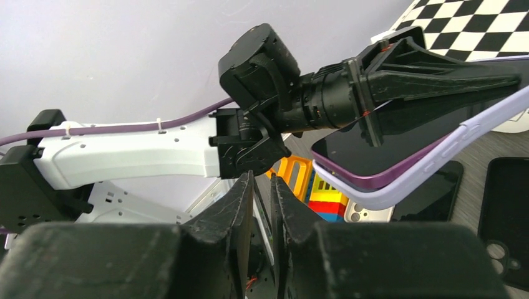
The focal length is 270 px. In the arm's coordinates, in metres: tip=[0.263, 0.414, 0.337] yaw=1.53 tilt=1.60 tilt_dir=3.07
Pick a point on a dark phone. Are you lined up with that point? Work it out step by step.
Dark phone: at (427, 205)
Where the gripper would land if lowered vertically: (434, 294)
Offset right in the picture ≈ 0.034 m, ignoring height (the point only appears left of the landing spot because of the viewpoint)
Offset up in the picture ≈ 0.106 m
Picture right, in the arm's axes = (cos(yaw), sin(yaw)) = (cos(1.53), sin(1.53)) = (0.041, 0.999)
Picture up, in the arm's axes = (-sin(yaw), cos(yaw)) = (-0.999, 0.041)
Move = offset right × picture right + offset up × picture up = 0.034 × (0.041, 0.999) + 0.106 × (-0.999, 0.041) = (-0.104, 0.038) m
Goal = tip + move = (0.263, 0.414) + (-0.104, 0.038) = (0.159, 0.452) m
Length of the move = √((-0.104)² + 0.038²) = 0.111 m
Lined up (within 0.02 m)? 0.111 ≥ 0.02, so no
